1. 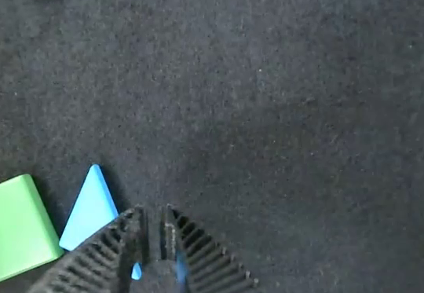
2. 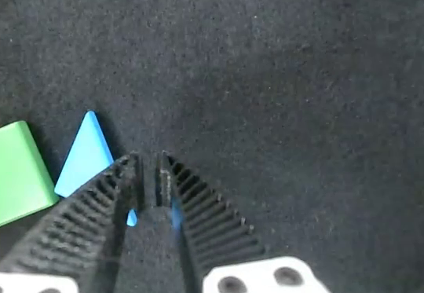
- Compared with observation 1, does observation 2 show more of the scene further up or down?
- down
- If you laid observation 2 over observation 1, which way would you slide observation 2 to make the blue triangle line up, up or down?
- down
